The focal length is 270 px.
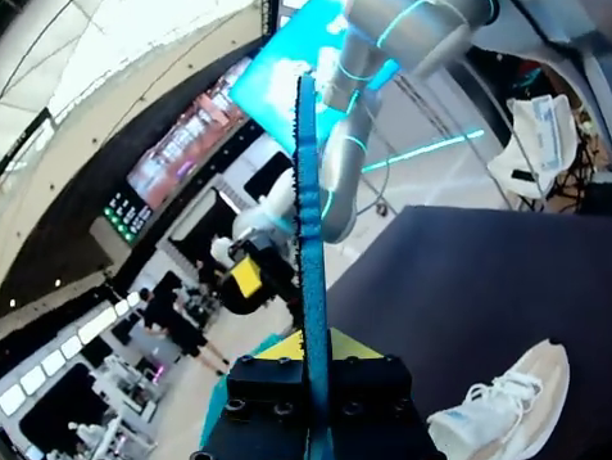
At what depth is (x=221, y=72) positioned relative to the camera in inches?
213.86

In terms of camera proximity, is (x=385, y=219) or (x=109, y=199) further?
(x=109, y=199)

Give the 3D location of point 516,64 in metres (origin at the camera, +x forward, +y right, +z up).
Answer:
(1.230, 1.495, 1.189)

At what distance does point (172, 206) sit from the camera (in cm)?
641.9

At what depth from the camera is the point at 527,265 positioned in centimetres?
38.1

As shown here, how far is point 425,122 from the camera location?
141.32 inches

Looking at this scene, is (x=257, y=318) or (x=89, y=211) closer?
(x=257, y=318)

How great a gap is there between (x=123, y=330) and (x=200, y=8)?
756.9 centimetres

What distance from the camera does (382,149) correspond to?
5.222 metres

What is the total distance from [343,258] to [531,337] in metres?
3.409

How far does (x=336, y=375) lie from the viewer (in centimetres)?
7.7

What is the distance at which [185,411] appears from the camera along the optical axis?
136.47 inches

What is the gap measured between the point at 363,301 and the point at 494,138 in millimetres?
1718

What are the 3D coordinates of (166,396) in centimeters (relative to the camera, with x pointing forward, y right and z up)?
(473.1, -322.7, -376.9)

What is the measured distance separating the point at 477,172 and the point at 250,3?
5515 mm

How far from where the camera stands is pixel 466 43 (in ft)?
0.912

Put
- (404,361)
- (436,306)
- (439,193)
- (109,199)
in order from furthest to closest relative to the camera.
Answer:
(109,199), (439,193), (436,306), (404,361)

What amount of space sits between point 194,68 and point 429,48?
19.464 ft

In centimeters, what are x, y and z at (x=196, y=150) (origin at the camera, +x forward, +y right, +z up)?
(598.4, -264.2, 188.2)

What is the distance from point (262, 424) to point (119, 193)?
7629 millimetres

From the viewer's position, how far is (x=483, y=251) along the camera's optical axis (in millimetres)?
519

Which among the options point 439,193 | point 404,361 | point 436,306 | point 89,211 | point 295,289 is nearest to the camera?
point 295,289

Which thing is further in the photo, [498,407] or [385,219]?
[385,219]
